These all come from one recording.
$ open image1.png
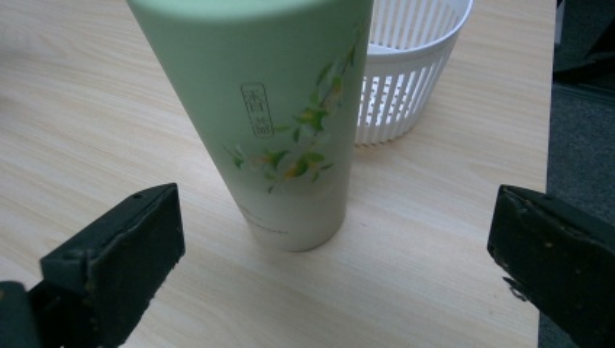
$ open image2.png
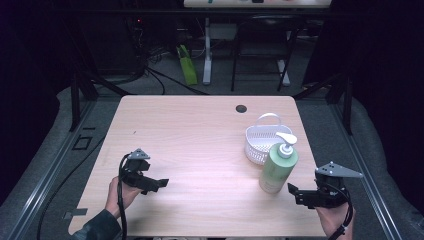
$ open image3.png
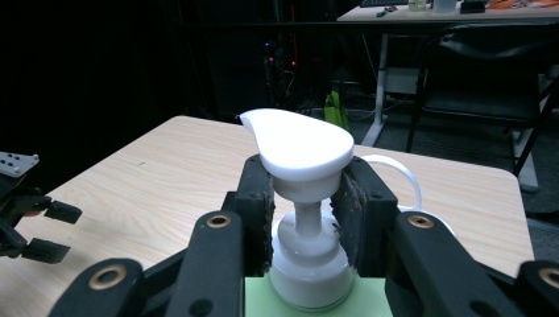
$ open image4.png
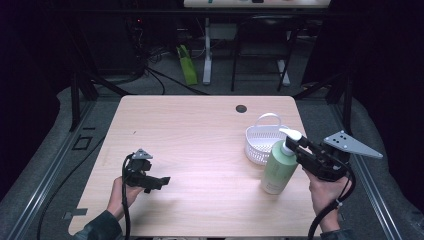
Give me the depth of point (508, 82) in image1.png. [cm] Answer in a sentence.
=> From where the picture was taken, point (508, 82) in image1.png is about 30.4 cm away.
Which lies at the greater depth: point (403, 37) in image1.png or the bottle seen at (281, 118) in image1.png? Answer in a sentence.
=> In terms of distance to the camera, between point (403, 37) in image1.png and the bottle seen at (281, 118) in image1.png the larger belongs to point (403, 37) in image1.png.
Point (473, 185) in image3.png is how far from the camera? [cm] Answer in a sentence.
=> The estimated depth of point (473, 185) in image3.png from the camera is 46.6 cm.
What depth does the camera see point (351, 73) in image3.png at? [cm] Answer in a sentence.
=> The distance between the lens and point (351, 73) in image3.png is 218.5 cm.
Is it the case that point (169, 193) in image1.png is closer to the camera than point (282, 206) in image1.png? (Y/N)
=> Y
